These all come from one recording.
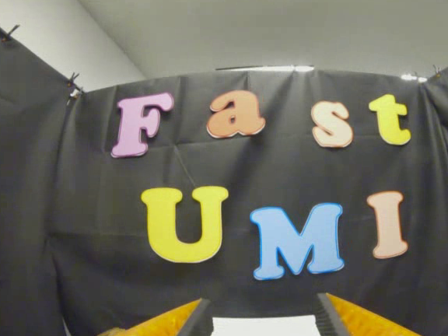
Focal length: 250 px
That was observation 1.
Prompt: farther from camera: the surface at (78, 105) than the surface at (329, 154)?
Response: yes

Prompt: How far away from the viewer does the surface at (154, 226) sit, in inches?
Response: approx. 38.1 inches

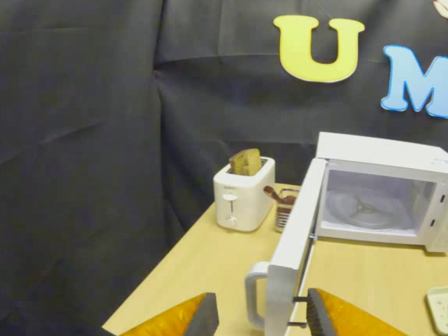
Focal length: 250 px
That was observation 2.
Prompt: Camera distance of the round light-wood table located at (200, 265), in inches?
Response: approx. 23.0 inches

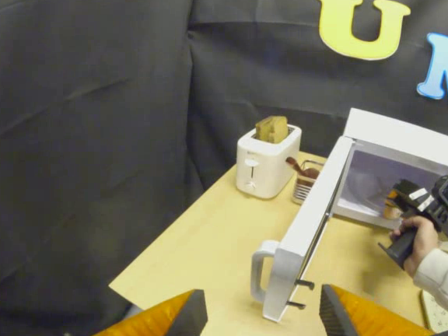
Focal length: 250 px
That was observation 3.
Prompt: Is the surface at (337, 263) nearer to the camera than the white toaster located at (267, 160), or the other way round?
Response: the surface at (337, 263)

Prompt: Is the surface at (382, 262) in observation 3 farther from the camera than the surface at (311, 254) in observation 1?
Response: no

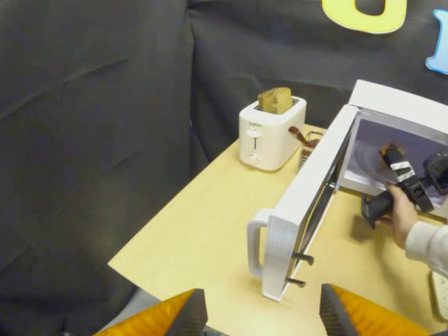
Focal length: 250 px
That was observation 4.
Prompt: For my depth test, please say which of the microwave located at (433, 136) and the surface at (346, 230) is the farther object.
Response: the surface at (346, 230)

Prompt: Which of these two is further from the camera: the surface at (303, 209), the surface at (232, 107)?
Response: the surface at (232, 107)

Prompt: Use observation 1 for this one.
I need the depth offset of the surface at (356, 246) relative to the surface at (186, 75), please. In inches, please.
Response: approx. -15.2 inches

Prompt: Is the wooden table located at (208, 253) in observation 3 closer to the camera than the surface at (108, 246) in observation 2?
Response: yes

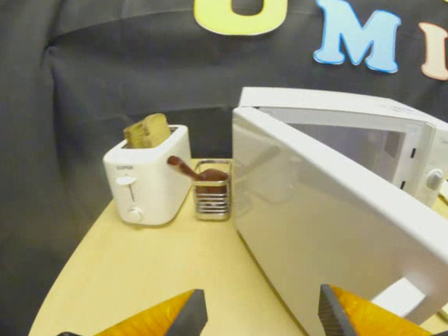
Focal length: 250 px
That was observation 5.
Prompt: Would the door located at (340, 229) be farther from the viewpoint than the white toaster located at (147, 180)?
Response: no

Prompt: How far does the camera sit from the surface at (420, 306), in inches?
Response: approx. 3.7 inches

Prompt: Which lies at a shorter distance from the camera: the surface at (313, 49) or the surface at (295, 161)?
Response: the surface at (295, 161)

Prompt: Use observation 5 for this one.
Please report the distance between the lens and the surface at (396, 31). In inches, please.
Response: approx. 26.3 inches

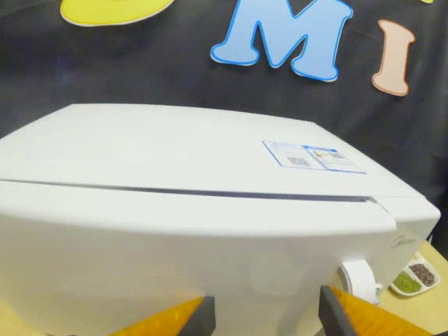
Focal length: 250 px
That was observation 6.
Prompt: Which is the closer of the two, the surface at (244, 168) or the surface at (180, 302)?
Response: the surface at (180, 302)

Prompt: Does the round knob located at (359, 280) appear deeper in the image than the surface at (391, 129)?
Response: no

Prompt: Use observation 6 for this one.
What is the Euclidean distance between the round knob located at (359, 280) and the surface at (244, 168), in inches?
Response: approx. 4.6 inches

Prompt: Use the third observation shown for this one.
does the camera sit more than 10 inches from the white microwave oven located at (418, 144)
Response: yes

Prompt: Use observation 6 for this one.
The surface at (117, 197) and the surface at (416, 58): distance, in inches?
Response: approx. 40.2 inches

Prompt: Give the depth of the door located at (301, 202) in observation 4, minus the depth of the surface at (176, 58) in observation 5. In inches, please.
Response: -20.0 inches

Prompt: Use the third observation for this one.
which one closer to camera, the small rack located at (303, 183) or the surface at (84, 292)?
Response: the small rack located at (303, 183)

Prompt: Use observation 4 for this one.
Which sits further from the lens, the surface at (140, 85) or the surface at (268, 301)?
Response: the surface at (140, 85)

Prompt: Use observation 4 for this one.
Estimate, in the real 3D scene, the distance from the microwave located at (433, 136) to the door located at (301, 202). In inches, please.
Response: approx. 15.8 inches

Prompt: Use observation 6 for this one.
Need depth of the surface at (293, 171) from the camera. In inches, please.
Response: approx. 7.2 inches

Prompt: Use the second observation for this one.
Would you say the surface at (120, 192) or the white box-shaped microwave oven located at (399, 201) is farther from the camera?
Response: the surface at (120, 192)

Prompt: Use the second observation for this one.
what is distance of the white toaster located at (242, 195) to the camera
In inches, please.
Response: approx. 26.4 inches

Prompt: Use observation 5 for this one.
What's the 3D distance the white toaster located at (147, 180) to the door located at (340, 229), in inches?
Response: approx. 14.8 inches

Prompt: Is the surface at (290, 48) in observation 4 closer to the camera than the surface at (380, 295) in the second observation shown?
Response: no

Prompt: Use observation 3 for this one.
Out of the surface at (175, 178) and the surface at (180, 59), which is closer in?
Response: the surface at (180, 59)

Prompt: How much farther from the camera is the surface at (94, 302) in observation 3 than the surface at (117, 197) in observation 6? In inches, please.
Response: 27.0 inches

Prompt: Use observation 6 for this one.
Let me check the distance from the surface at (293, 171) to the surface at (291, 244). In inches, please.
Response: approx. 2.9 inches

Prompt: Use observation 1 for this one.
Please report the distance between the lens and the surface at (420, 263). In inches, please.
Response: approx. 30.6 inches

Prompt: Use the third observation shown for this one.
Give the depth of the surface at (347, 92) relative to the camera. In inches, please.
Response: approx. 33.3 inches

